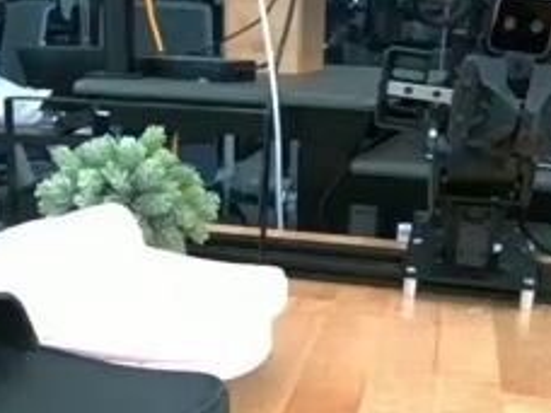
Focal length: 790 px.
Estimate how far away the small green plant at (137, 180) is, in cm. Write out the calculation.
True span ≈ 14.7 cm
Opposite edges: (52, 155), (219, 204)
Apparent span = sqrt((219 - 52)^2 + (204 - 155)^2) = 174 px
Distance = focal length * true span / apparent span = 790 * 14.7 / 174 = 66.7 cm
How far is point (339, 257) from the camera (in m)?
0.80
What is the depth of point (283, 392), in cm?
54.5
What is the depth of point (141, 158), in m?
0.64
